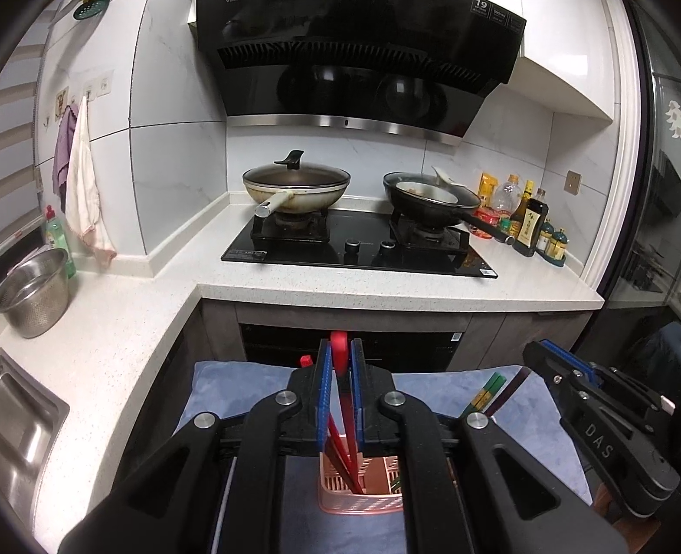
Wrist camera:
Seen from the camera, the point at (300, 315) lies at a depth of 0.603 m.
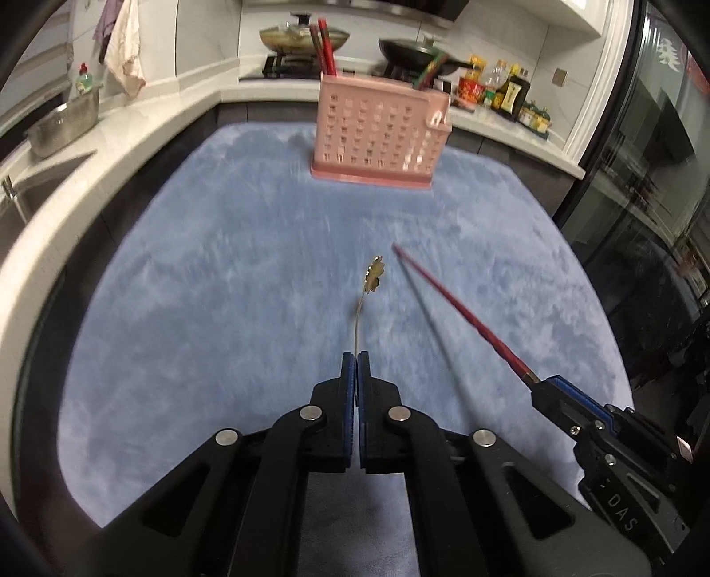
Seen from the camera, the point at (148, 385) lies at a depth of 0.162 m.
